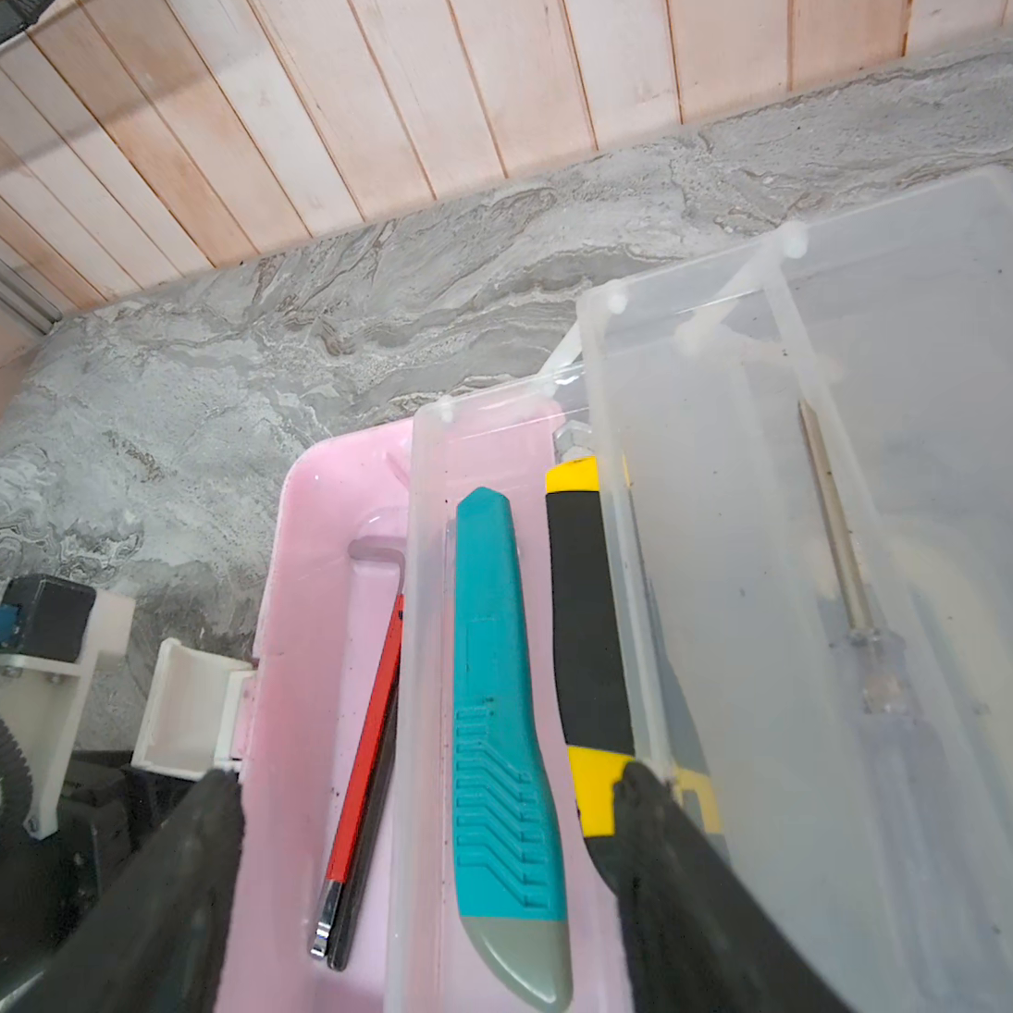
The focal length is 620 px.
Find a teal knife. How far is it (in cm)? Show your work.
Pixel: (503, 810)
Endpoints: (452, 756), (538, 748)
Span in the image = √((538 − 452)² + (756 − 748)²) = 86 px
Real span ≈ 2.8 cm
Distance from the camera = focal length × real span / span in the image = 620 × 2.8 / 86 = 20.2 cm
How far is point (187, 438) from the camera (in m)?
0.526
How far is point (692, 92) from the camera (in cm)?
46.0
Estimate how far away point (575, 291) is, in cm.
41.2
